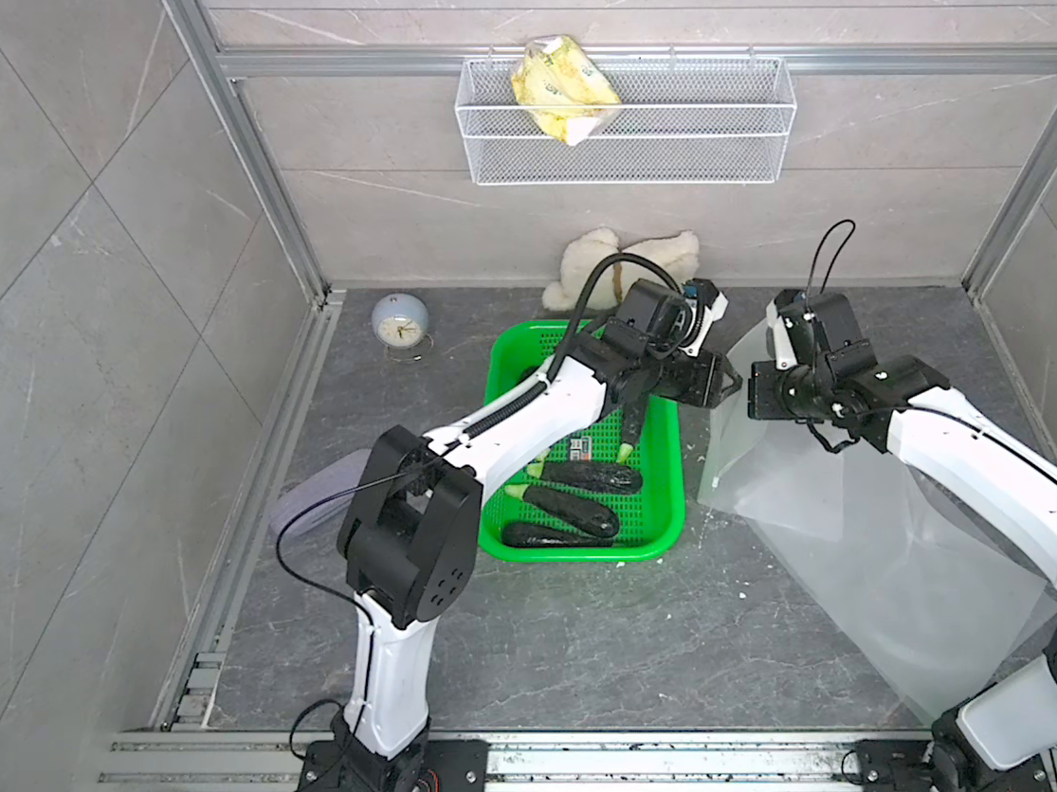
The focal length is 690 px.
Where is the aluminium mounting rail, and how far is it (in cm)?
(156, 782), 76.3 cm
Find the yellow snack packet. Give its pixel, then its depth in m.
(555, 78), 0.880 m
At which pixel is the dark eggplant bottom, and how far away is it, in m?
(524, 533), 0.891 m
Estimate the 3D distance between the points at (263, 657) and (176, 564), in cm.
18.0
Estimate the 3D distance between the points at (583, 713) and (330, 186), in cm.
85.8
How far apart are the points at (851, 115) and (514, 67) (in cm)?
49.9
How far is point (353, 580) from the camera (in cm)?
54.9
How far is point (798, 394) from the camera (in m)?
0.720
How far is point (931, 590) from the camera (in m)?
0.888
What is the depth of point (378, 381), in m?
1.104
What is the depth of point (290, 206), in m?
1.125
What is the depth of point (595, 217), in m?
1.164
